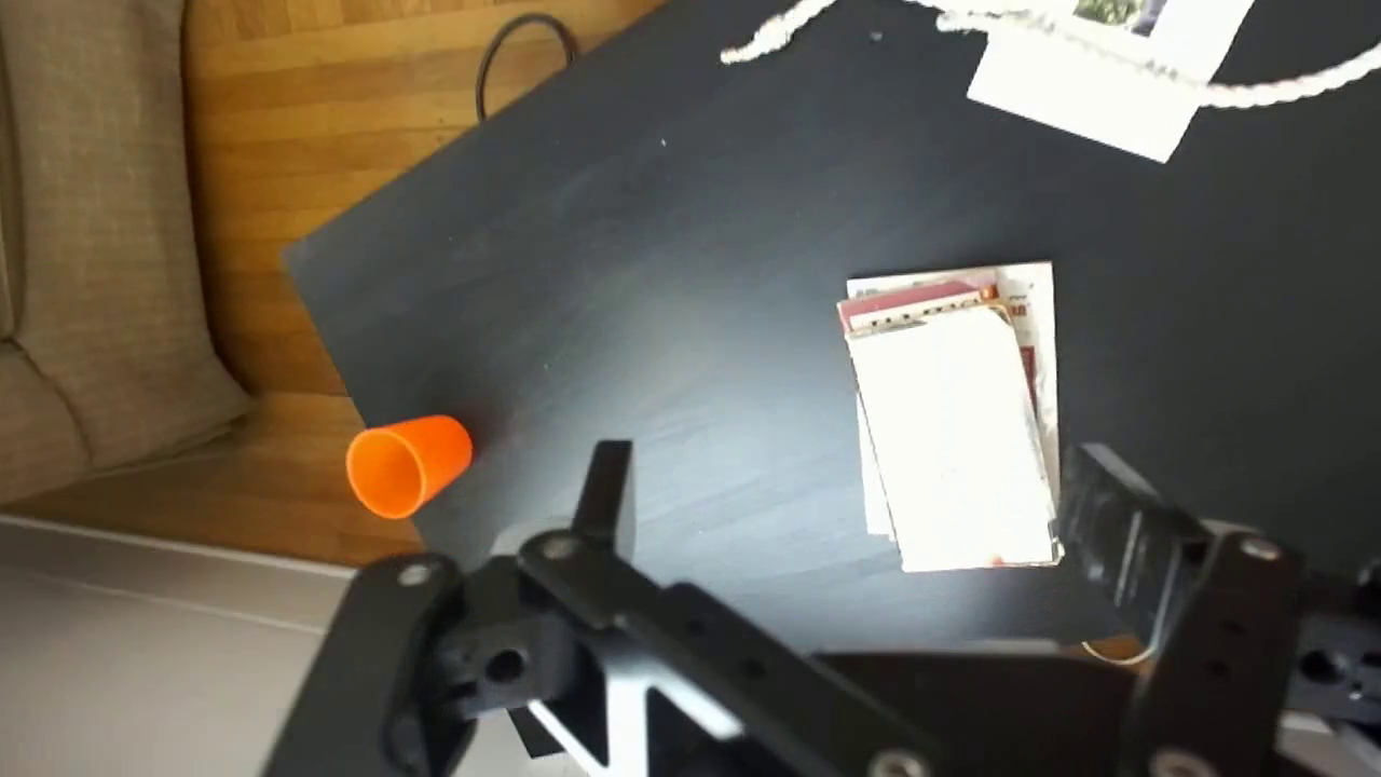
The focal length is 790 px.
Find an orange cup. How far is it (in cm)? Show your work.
Position in the image: (405, 457)
Endpoints: (358, 496), (451, 418)
Apparent size = sqrt((451 - 358)^2 + (496 - 418)^2) = 121 px
Actual size: about 10.0 cm
Depth = focal length * actual size / apparent size = 790 * 10.0 / 121 = 65.3 cm
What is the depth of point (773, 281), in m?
0.594
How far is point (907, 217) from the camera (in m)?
0.552
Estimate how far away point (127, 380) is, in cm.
122.6
